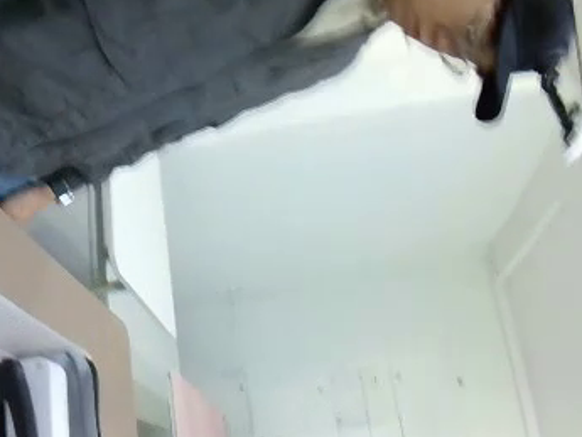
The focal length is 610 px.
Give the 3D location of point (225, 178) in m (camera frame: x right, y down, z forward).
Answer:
(-0.341, -0.217, 3.188)

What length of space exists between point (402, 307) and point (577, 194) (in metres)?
1.430

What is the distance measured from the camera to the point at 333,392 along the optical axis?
361.8 cm

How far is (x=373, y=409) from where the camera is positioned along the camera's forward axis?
3578 mm

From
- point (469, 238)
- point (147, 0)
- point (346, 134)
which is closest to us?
point (147, 0)

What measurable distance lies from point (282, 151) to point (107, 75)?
2.366 metres

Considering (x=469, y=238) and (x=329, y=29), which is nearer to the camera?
(x=329, y=29)

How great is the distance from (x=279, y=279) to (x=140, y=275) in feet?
8.194

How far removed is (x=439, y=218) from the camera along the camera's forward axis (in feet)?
12.157

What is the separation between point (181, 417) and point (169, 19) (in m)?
1.708

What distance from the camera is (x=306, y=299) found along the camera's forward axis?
12.846ft

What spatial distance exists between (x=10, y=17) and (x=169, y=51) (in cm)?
19.8

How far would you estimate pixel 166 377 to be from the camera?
225.0 centimetres

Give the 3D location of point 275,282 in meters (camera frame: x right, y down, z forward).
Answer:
(-0.097, 0.419, 3.997)

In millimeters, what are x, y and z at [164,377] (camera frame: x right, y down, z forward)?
(-481, 604, 2237)

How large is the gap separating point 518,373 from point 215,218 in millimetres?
2183

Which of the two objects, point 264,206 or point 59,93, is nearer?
point 59,93

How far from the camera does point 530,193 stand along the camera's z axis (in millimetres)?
3510

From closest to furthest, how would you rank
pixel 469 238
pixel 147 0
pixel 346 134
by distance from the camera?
pixel 147 0, pixel 346 134, pixel 469 238

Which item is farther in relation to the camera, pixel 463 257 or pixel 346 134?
pixel 463 257

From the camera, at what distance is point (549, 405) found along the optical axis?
3.305m

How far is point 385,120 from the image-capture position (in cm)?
297.5

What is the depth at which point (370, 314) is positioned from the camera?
388.1 centimetres
